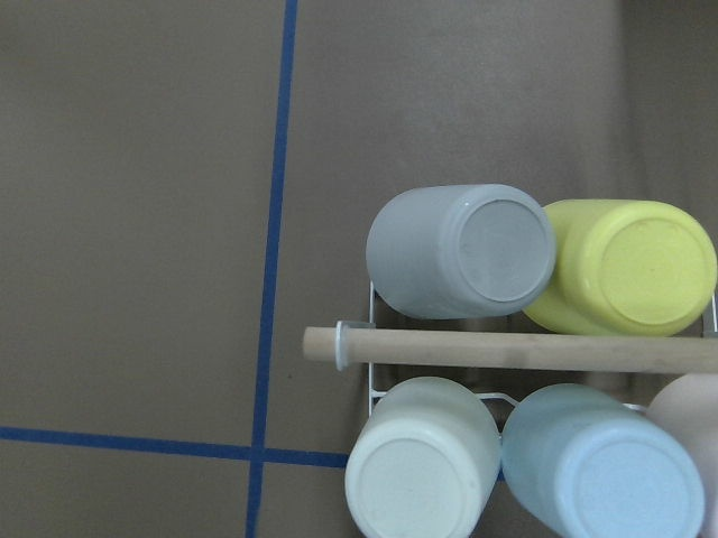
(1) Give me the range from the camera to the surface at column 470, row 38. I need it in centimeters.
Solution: 39.7 centimeters.
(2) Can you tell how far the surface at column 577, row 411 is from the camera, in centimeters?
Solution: 23.6 centimeters.
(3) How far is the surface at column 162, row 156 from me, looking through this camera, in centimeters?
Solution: 41.7 centimeters.
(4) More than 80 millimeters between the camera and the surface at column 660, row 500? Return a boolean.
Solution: True
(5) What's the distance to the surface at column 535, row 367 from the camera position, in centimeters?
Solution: 20.1 centimeters.
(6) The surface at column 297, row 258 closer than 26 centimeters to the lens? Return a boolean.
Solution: False
